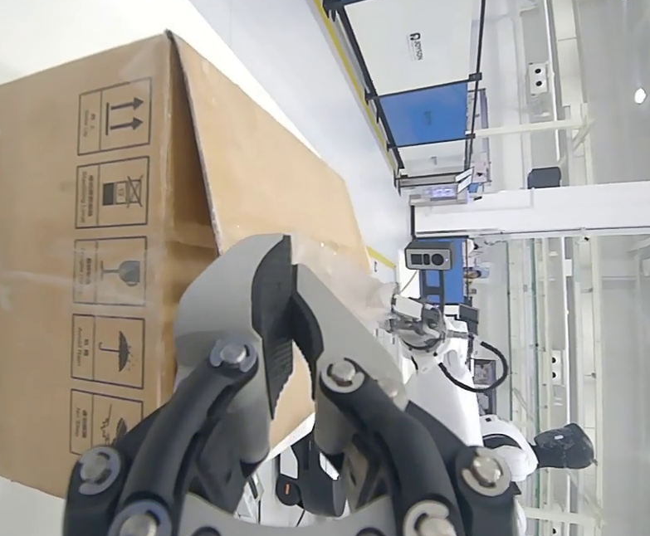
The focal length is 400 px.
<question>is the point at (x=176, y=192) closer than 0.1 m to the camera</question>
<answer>No</answer>
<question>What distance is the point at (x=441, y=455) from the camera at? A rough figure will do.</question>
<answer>About 0.08 m</answer>
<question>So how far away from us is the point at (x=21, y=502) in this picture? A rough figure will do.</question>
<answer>About 0.25 m</answer>
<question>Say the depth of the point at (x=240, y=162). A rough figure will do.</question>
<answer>About 0.21 m</answer>
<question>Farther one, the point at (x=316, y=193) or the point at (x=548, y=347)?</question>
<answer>The point at (x=548, y=347)</answer>
